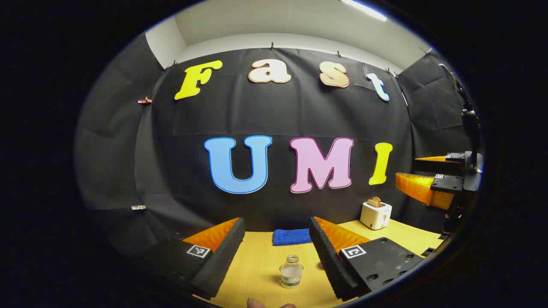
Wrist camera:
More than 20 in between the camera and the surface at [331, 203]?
Yes.
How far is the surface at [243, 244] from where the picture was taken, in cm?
59.2
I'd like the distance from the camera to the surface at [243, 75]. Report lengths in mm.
629
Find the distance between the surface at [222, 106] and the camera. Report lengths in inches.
24.8
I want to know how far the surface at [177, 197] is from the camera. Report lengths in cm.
63.3
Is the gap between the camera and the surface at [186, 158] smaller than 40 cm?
No.
